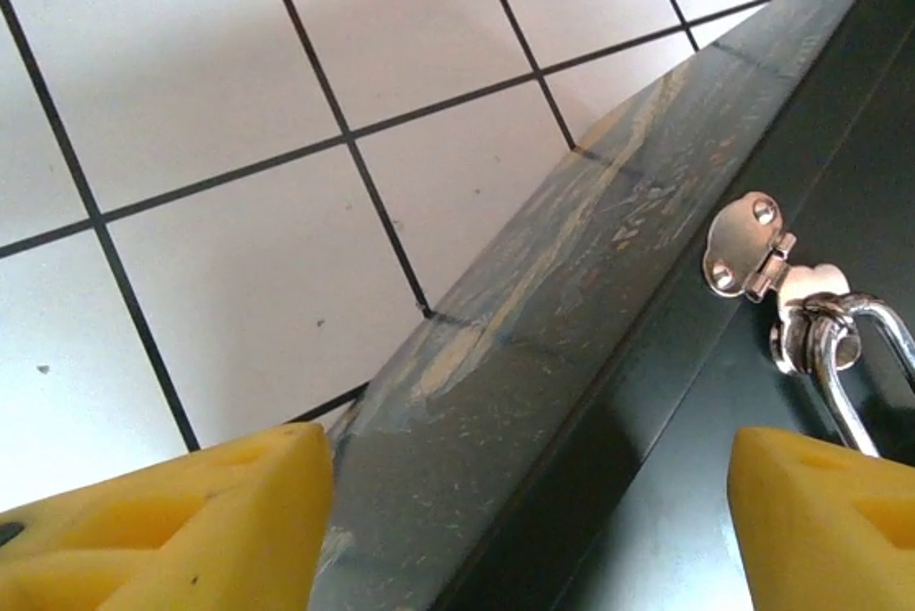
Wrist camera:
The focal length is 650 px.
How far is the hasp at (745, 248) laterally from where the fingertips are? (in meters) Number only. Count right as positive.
0.039
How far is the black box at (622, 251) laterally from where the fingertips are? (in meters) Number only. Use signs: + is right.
0.020
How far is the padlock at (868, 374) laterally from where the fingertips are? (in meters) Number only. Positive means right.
0.064
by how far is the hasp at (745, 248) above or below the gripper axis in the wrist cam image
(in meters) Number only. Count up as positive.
0.016
